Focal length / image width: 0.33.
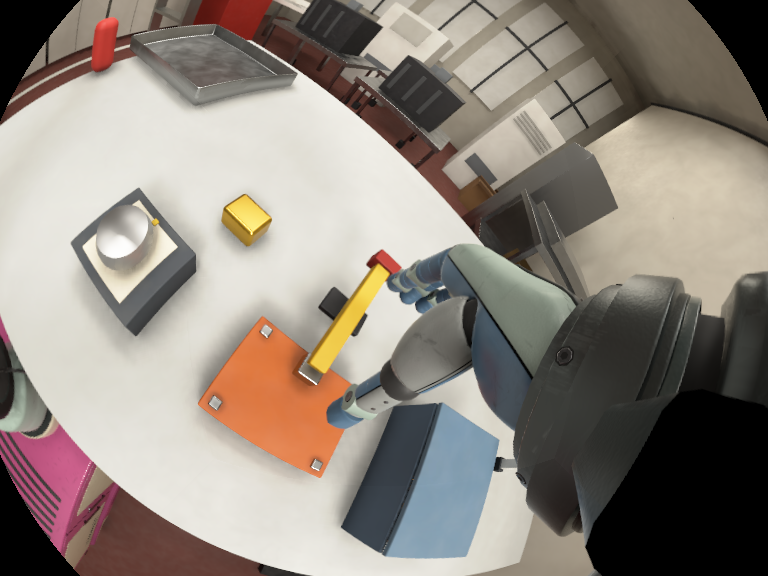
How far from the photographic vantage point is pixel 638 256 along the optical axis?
1.267 m

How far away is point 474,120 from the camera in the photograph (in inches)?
153.87

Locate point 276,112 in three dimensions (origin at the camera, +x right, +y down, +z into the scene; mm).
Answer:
(-242, -395, 436)

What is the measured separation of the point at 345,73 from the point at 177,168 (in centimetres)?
393.3

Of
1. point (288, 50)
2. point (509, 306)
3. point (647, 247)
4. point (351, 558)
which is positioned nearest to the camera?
point (509, 306)

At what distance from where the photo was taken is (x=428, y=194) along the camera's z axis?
0.691 meters

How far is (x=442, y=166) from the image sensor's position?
132.80 inches

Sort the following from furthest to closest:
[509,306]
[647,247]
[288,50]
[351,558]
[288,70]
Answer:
[288,50], [647,247], [288,70], [351,558], [509,306]

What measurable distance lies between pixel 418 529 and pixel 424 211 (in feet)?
2.126

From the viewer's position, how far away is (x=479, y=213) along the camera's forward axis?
216.9 cm

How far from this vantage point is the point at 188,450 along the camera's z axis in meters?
0.166

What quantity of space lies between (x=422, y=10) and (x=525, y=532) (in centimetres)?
625.1

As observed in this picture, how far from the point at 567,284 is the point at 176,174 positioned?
4.898 ft

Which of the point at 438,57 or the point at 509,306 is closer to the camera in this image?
the point at 509,306

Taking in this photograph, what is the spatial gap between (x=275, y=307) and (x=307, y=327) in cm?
5.0

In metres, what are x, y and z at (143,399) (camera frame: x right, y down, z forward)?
(-0.247, 0.114, 0.156)

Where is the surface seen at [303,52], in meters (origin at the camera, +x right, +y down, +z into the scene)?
(-1.239, -3.626, 2.536)

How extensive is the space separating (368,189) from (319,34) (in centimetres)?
248.7

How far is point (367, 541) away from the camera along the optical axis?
178mm

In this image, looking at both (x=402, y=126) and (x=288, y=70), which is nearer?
(x=288, y=70)

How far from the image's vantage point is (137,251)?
5.90 inches

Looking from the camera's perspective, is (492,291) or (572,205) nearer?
(492,291)

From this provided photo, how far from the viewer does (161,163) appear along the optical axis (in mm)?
242
